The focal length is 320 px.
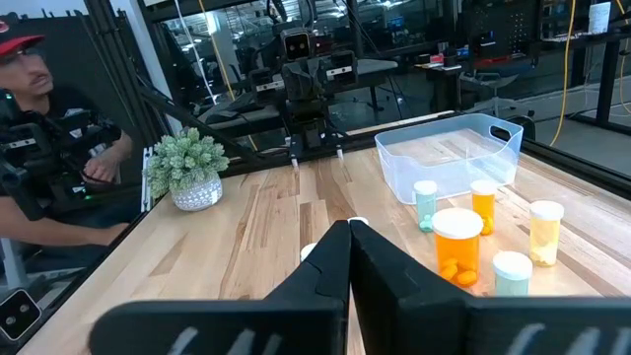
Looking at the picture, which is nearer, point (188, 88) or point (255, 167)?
point (255, 167)

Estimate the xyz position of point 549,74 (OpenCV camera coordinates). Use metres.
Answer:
(2.394, -1.093, 3.352)

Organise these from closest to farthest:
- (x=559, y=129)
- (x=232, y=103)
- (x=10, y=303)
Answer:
1. (x=10, y=303)
2. (x=232, y=103)
3. (x=559, y=129)

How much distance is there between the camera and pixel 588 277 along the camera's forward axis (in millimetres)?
285

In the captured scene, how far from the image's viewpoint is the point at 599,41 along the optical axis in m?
2.238

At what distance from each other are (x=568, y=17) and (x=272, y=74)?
8.462 feet

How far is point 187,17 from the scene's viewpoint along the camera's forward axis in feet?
11.211

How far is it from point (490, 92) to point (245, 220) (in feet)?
12.025

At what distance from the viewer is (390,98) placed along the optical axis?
11.384 ft

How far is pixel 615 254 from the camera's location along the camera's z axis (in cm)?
30.1

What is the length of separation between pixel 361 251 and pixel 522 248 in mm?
329

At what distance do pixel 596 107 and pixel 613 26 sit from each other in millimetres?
785

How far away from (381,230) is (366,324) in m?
0.350

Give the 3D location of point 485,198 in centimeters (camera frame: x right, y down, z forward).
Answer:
(17.7, 2.3, 34.8)

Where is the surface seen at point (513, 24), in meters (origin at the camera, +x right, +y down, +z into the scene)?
(1.251, -1.015, 2.090)

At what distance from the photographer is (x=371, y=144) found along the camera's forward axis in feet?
2.420

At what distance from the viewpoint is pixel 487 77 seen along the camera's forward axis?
132.37 inches

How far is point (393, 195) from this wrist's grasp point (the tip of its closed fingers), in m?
0.406

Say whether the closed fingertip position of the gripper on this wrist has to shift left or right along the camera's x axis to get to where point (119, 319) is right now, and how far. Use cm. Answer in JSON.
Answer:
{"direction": "left", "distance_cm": 3.3}

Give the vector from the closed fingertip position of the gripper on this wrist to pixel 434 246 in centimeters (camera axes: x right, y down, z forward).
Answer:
(11.8, 6.1, 26.1)

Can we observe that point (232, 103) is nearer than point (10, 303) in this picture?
No

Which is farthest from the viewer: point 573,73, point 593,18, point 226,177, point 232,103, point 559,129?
point 573,73

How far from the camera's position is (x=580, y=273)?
0.291 meters

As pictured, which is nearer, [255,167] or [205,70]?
[255,167]

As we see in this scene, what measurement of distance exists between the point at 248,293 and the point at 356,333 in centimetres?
13.7

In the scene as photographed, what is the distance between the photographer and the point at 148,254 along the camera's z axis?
1.569ft

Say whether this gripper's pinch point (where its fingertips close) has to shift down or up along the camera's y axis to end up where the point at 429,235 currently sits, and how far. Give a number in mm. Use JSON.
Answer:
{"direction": "down", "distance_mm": 52}
